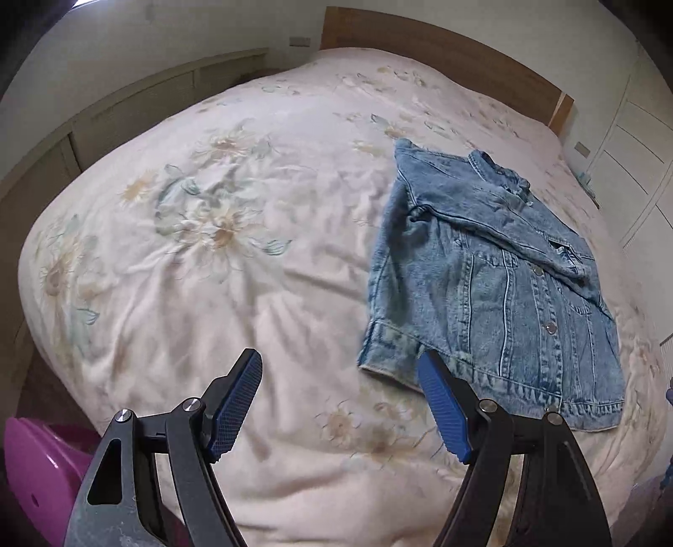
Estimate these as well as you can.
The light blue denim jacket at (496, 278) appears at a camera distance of 0.283 meters.
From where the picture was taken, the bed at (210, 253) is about 0.262 meters away.
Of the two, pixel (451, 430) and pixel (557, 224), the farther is pixel (557, 224).
